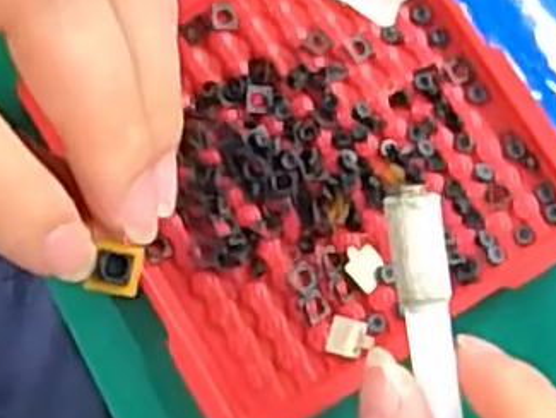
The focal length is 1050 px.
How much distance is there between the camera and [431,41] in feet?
0.82

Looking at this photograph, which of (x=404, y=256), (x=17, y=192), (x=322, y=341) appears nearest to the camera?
(x=17, y=192)

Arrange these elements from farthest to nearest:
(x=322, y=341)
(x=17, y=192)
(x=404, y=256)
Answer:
(x=322, y=341)
(x=404, y=256)
(x=17, y=192)

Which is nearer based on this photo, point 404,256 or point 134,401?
point 404,256

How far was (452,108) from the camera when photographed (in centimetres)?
24.6

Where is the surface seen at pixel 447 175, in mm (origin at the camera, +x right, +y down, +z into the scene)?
(40, -8, 242)

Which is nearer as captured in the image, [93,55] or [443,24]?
[93,55]

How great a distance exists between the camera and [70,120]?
0.17 m

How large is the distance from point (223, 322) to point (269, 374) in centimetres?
1.6

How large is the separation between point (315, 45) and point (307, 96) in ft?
0.04

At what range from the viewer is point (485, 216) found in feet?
0.79

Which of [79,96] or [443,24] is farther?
[443,24]

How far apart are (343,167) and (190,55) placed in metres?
0.04

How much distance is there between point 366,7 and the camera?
0.25 m

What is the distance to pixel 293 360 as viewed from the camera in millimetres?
238

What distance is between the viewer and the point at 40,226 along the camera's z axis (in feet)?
0.56

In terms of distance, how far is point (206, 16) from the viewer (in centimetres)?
25.2

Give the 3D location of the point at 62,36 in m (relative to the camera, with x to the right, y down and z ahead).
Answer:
(-0.033, -0.027, 0.166)

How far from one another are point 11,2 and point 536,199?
0.13 m

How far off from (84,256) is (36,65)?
1.29 inches

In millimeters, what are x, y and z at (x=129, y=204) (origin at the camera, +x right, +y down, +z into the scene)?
(-25, -1, 180)

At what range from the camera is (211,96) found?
24.7 centimetres
